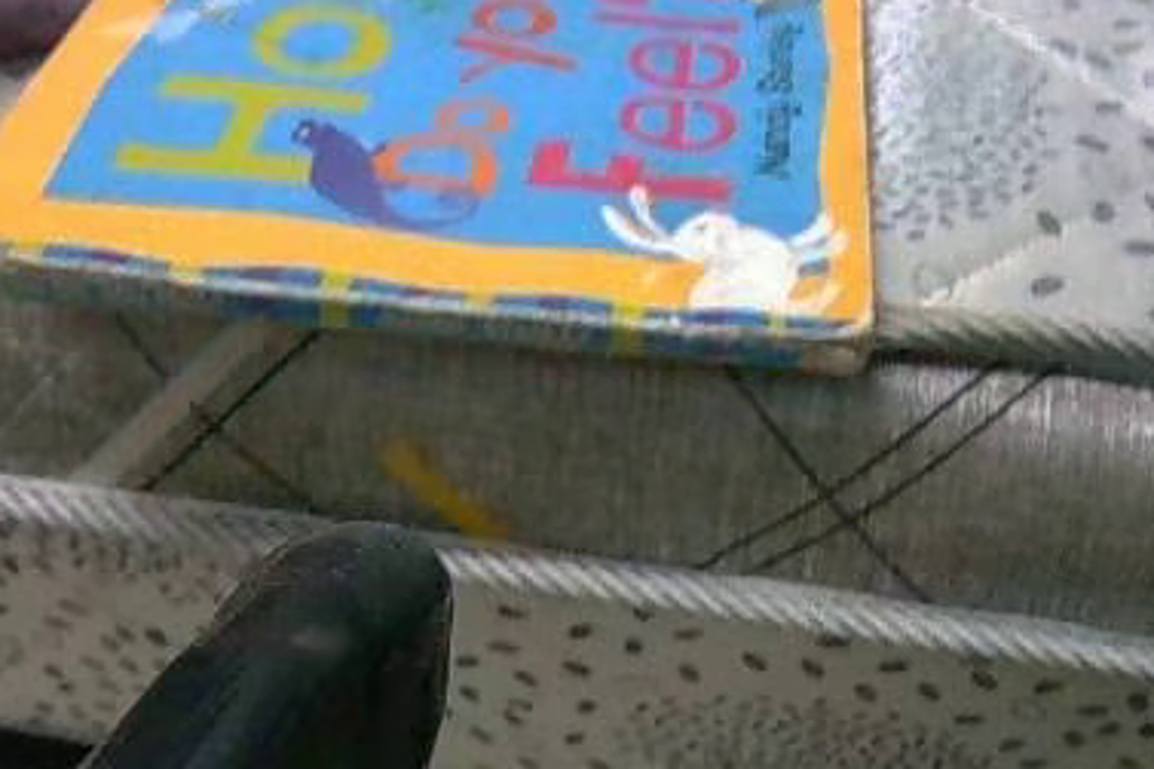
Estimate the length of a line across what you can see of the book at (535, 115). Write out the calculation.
True span ≈ 18.7 cm
Edges: (51, 56), (868, 156)
Span in pixels = √((868 - 51)² + (156 - 56)²) = 823 px
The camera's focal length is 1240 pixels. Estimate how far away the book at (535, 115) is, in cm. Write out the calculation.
Distance from the camera = focal length · true span / span in pixels = 1240 · 18.7 / 823 = 28.2 cm
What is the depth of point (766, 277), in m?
0.255
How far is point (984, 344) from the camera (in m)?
0.264
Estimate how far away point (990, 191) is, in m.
0.294
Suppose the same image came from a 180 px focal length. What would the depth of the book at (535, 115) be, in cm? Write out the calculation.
Distance from the camera = focal length · true span / span in pixels = 180 · 18.7 / 823 = 4.1 cm
